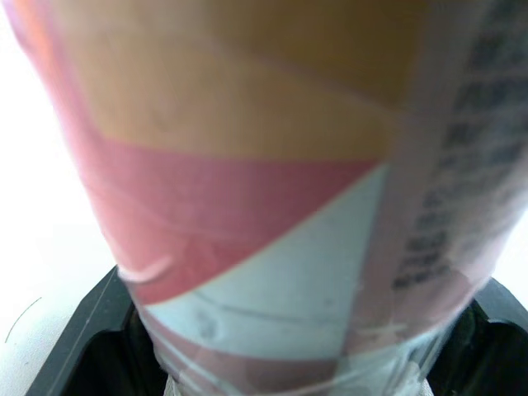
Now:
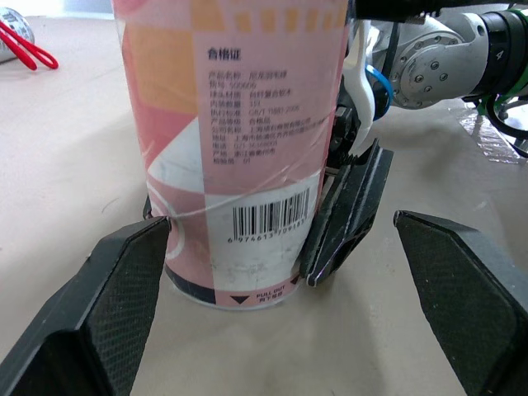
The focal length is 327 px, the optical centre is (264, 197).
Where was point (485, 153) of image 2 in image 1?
out of view
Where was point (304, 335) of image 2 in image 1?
out of view
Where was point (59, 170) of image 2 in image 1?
out of view
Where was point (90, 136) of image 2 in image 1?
out of view
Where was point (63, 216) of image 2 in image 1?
out of view
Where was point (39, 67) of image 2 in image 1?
out of view
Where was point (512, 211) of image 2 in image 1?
out of view
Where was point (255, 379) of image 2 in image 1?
out of view
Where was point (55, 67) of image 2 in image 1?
out of view
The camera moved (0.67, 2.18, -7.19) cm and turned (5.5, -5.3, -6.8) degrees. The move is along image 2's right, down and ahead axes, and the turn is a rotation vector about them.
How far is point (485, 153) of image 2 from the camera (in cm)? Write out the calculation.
Same point in image 1: out of view, so can't triangulate
Depth by eye ≈ 22.3 cm
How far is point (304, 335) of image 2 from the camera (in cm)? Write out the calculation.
Same point in image 1: out of view, so can't triangulate
Depth by eye ≈ 11.2 cm
